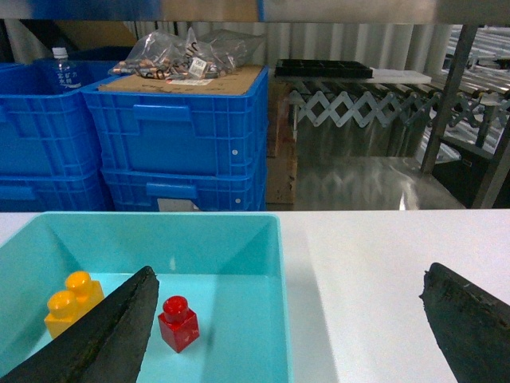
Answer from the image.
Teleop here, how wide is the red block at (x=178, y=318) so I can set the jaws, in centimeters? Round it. Best guess: 4 cm.
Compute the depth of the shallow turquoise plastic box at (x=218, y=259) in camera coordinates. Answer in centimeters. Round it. Its depth is about 44 cm.
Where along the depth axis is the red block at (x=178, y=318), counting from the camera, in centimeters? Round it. It's about 34 cm away.
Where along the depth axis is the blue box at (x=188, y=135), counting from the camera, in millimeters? 603 mm, roughly.
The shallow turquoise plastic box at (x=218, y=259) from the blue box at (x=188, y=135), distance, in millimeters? Close to 272 mm.
